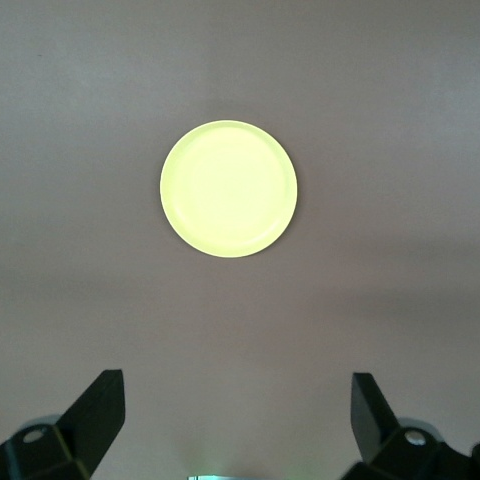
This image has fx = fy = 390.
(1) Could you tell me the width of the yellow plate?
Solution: About 184 millimeters, judging by the image.
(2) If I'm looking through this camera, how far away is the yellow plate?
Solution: Maybe 527 millimeters.
